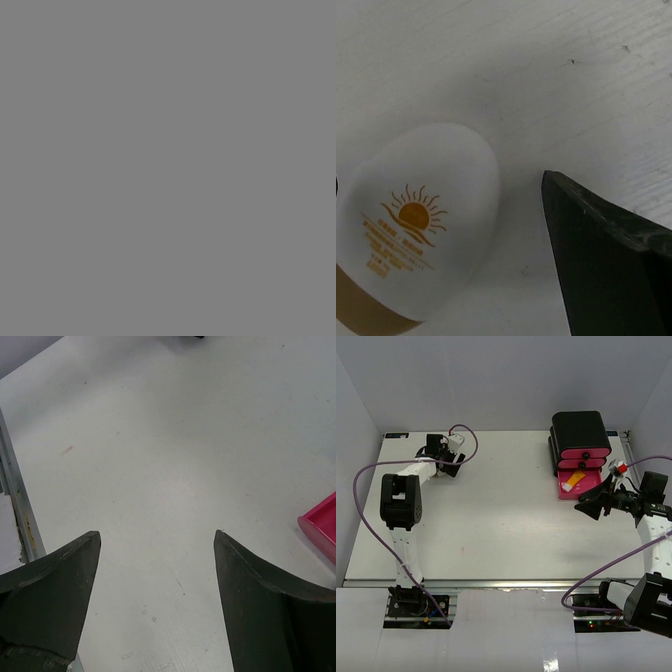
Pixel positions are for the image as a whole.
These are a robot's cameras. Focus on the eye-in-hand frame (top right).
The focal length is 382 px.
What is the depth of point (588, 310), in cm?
10.0
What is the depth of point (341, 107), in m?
0.173
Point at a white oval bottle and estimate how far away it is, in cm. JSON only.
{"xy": [424, 192], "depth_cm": 14.4}
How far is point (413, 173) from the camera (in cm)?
14.5
